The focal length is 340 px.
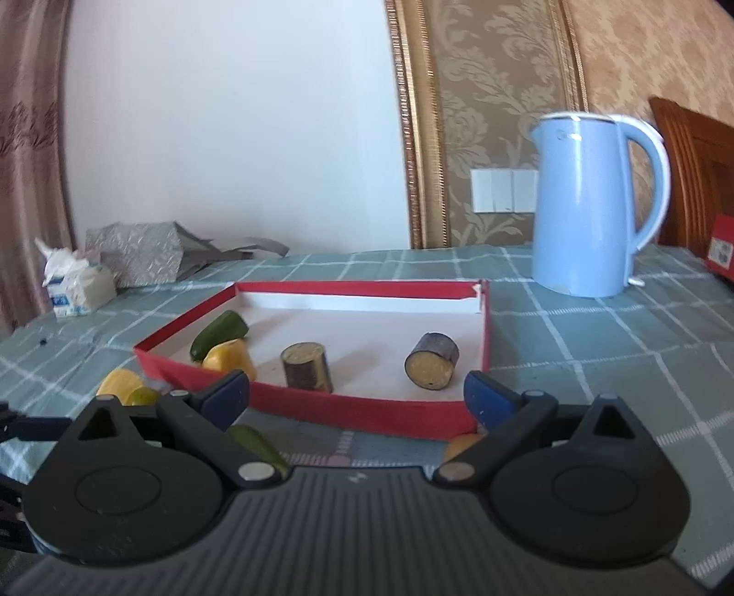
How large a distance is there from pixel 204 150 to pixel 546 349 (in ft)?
2.938

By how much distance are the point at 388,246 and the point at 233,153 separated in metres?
0.465

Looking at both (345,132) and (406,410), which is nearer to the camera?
(406,410)

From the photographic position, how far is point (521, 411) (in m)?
0.077

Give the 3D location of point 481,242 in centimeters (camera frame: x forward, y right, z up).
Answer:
(68.0, 26.2, 10.1)

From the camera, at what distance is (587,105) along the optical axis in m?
0.525

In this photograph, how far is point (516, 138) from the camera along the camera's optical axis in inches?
23.26

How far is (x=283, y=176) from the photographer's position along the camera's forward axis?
0.792 metres

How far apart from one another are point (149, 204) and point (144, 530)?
42.78 inches

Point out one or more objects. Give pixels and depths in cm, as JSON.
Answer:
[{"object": "red tray", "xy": [349, 411], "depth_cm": 20.4}, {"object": "upright dark cylinder", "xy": [308, 367], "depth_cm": 24.1}]

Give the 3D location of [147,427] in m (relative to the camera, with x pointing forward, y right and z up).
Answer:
(0.071, -0.054, -0.035)

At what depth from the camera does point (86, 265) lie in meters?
0.493

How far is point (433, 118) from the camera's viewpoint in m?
0.601

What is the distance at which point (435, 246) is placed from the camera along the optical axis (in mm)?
691

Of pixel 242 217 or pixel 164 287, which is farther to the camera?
pixel 242 217

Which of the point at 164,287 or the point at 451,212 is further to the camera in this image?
the point at 451,212

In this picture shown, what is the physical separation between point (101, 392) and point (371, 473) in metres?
0.279

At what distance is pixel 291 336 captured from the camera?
1.154 ft
